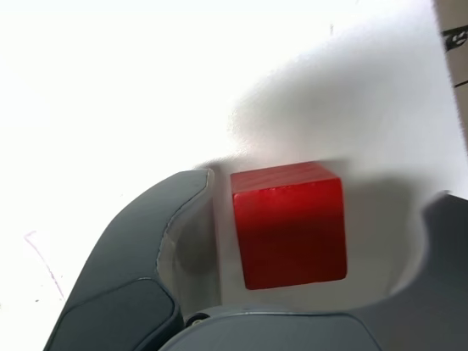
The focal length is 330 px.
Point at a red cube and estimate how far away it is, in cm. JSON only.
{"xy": [286, 205], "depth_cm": 11.5}
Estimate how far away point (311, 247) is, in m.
0.119
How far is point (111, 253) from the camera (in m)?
0.087
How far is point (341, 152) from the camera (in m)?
0.150
